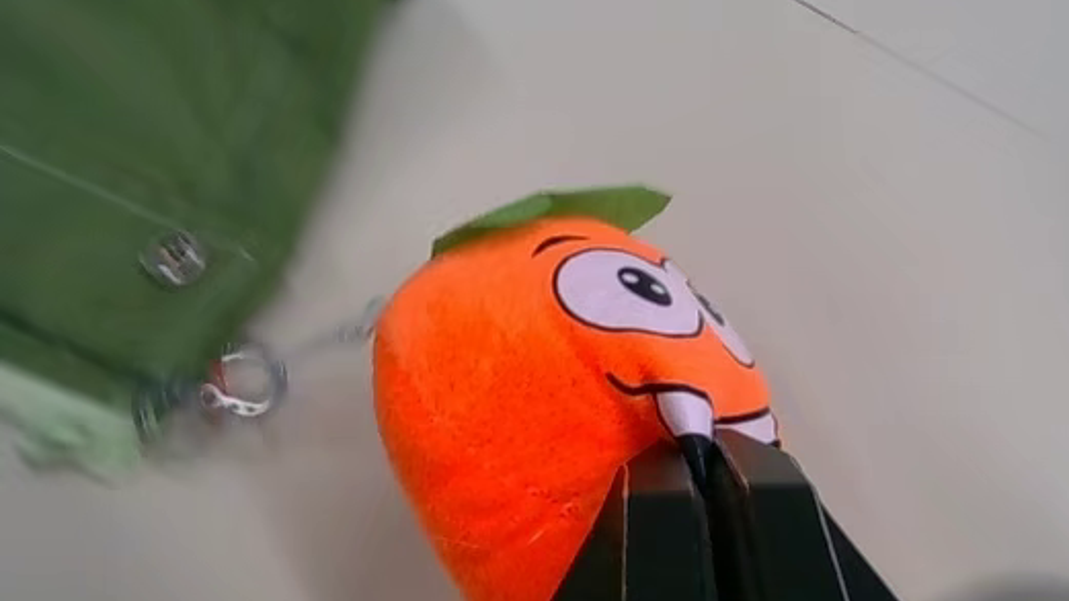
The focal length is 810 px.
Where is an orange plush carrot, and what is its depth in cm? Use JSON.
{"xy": [538, 405], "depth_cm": 10.6}
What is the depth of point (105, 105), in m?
0.176
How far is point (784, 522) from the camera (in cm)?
7.2
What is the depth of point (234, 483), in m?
0.164
